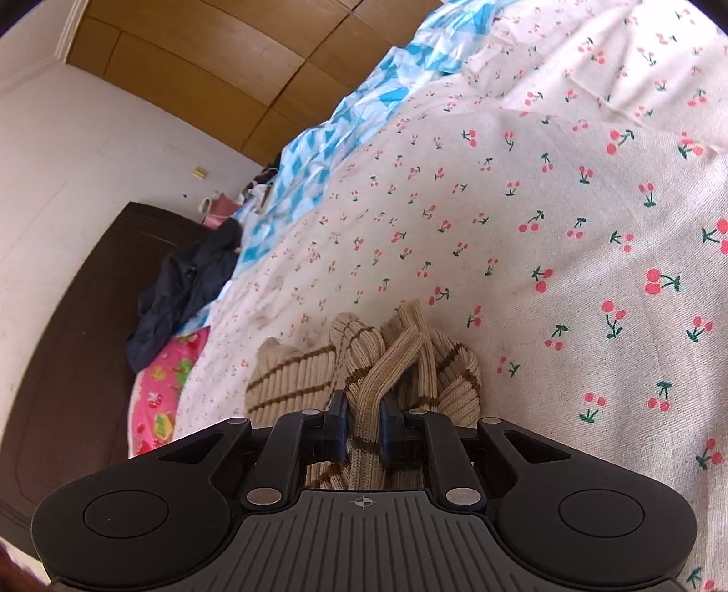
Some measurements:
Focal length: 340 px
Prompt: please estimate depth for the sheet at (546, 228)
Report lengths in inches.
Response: 6.8 inches

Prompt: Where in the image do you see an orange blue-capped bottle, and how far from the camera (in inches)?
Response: not in the image

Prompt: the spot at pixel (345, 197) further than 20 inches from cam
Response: nope

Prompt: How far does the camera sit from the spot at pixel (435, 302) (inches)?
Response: 8.9 inches

